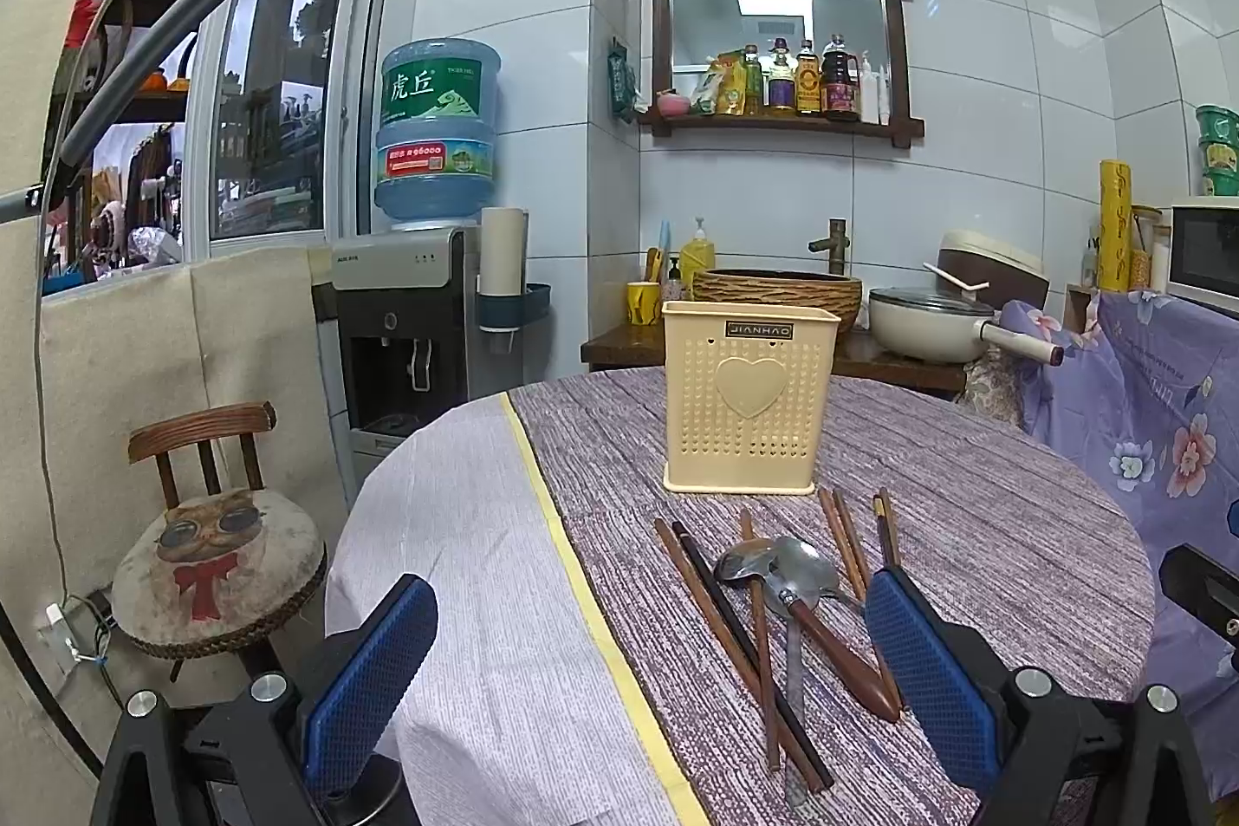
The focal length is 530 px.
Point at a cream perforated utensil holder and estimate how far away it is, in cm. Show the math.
Pixel: (746, 369)
Endpoints: (667, 395), (825, 400)
Size in the image = √((825 - 667)² + (400 - 395)²) = 158 px
True size ≈ 13.0 cm
Distance from the camera = focal length · true size / size in the image = 530 · 13.0 / 158 = 43.6 cm
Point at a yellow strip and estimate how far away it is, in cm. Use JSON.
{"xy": [693, 819], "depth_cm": 16.9}
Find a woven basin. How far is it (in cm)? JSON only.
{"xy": [756, 287], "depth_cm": 100.8}
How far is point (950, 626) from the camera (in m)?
0.081
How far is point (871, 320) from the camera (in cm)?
103.8
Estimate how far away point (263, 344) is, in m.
0.803
